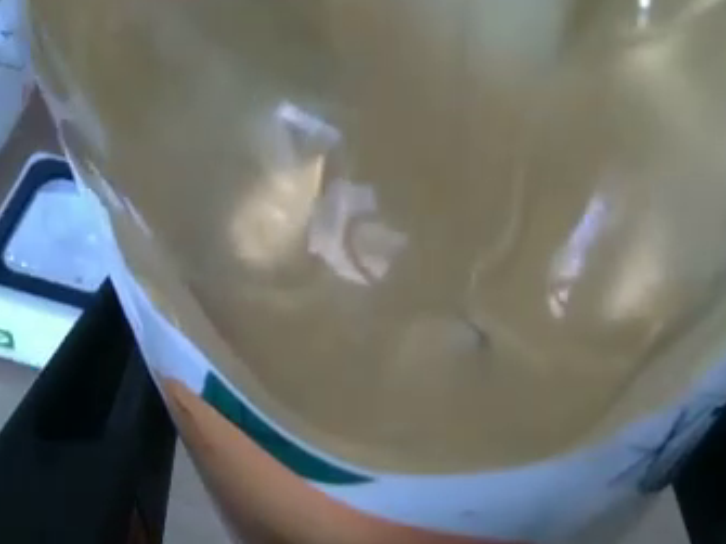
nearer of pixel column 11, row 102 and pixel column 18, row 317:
Pixel column 18, row 317.
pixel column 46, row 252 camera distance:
40.1 cm.
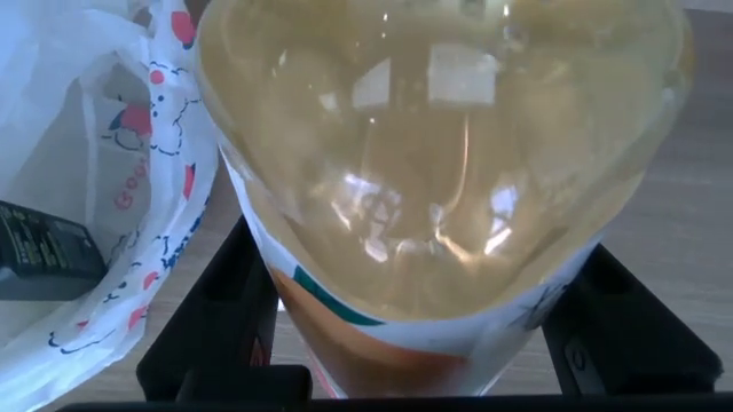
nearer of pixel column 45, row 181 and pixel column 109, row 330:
Pixel column 109, row 330.
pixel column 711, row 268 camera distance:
36.6 cm.
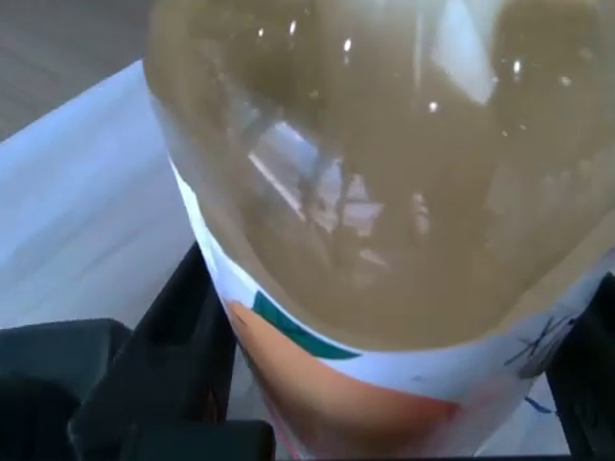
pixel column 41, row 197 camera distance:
26.7 cm.
